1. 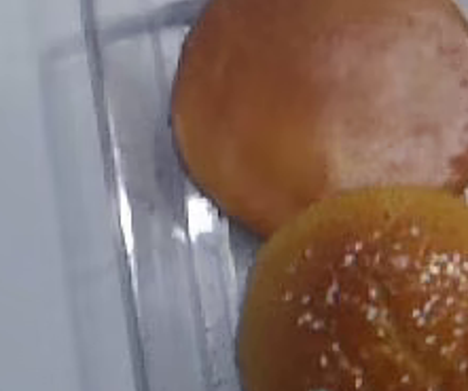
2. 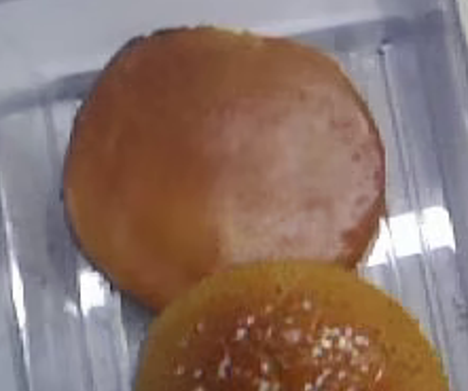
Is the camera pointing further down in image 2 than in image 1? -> No
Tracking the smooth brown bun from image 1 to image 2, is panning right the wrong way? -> Yes
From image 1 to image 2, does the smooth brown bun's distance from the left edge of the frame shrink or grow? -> Shrink
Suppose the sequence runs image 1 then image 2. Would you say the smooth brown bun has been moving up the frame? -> No
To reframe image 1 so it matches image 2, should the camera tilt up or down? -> Up
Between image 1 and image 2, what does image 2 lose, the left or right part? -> Left
